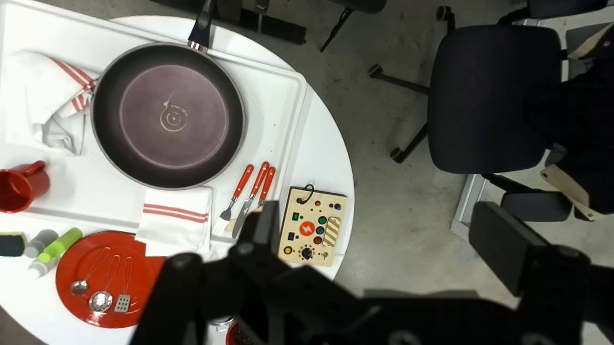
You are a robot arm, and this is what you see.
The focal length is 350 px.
Are the camera and the tray at (x=268, y=106) separated by more than 100 cm? no
How far does the camera sit from the folded striped towel at (x=175, y=225), in cm? Close to 84.5 cm.
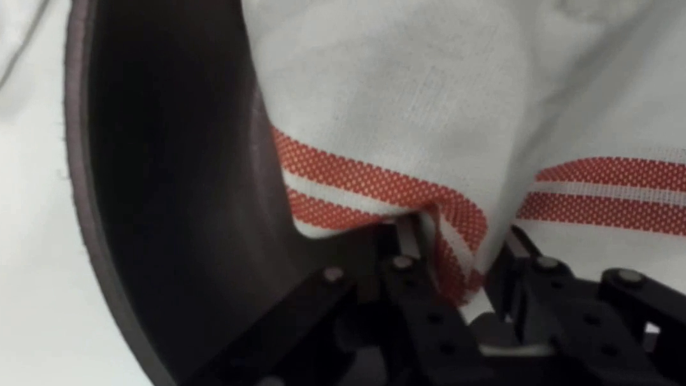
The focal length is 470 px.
Are the camera and point (x=46, y=47) separated by more than 41 cm? no
How far does the camera sit from the towel at (x=389, y=74), in cm? Close to 13.0 cm.
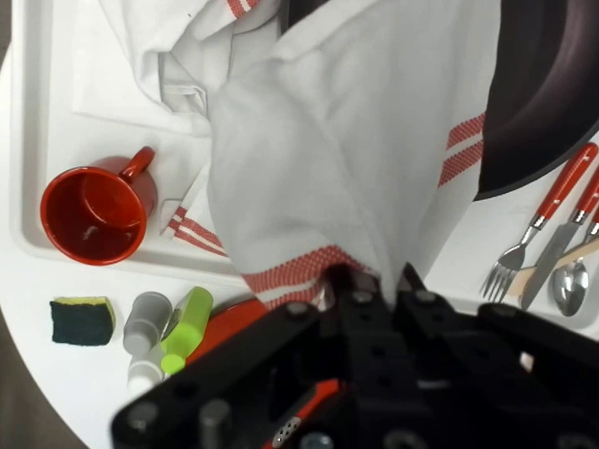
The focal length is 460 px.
Are the camera and point (x=579, y=80) separated by more than 59 cm? no
How far does the camera sit from the pan at (x=547, y=105), in cm? Close to 43.4 cm.
